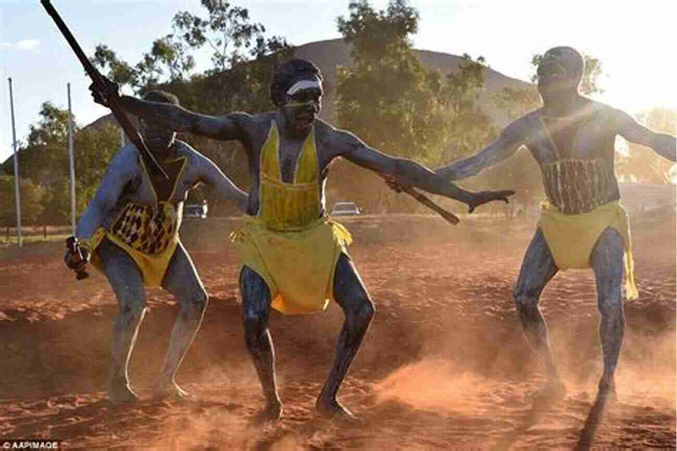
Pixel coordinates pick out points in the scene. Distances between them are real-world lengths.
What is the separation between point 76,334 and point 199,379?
7.35 feet

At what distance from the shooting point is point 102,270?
613cm

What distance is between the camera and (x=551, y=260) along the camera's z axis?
5.98 meters

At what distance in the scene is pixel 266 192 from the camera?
511 cm

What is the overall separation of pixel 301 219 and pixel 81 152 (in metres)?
35.2

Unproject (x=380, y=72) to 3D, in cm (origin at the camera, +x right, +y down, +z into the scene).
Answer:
(165, -603, 3247)

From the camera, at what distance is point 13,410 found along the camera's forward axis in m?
6.30

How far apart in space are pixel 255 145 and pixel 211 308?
233 inches

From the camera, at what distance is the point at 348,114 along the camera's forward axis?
32.7 meters

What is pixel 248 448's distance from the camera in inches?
185

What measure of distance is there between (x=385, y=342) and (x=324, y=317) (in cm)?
104

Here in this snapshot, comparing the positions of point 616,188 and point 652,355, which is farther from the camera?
point 652,355

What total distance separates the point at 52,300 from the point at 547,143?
8630mm

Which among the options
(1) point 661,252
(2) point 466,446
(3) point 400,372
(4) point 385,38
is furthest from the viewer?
(4) point 385,38

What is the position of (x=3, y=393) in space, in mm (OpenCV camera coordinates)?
(-3230, 1626, 7941)

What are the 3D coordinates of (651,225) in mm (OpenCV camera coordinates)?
(9037, 8, 23734)

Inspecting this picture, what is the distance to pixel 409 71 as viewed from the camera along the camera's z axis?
33.1 m

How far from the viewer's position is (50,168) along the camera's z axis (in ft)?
137

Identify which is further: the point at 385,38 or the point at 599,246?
the point at 385,38

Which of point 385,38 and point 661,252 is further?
point 385,38

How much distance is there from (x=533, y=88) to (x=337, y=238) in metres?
31.2

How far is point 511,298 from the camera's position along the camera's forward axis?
11.4 meters

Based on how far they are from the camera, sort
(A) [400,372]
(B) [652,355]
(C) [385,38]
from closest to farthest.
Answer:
(A) [400,372] → (B) [652,355] → (C) [385,38]
